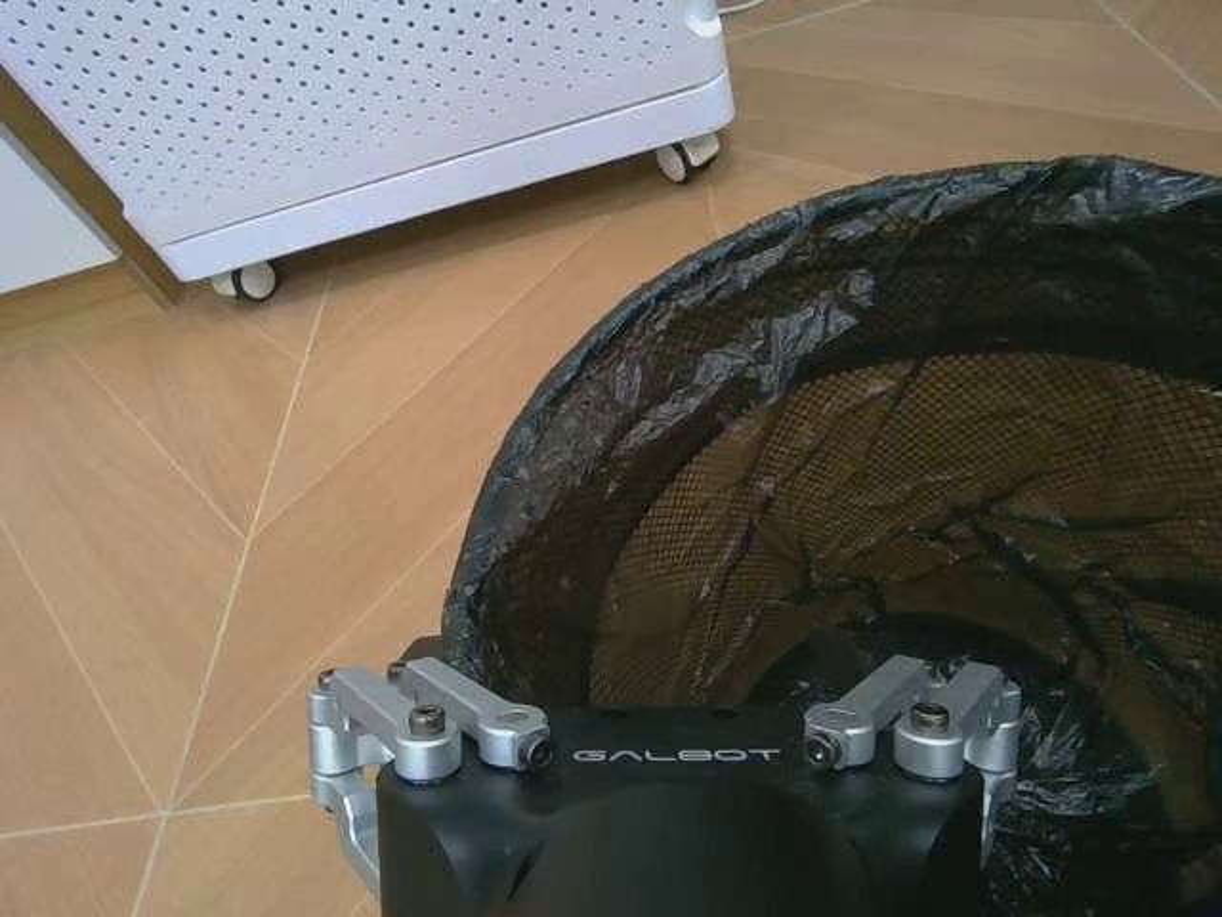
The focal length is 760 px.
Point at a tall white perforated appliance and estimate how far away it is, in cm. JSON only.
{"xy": [256, 128], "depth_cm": 63.4}
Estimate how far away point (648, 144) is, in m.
0.667
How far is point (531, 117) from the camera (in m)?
0.641
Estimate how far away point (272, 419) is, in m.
0.650
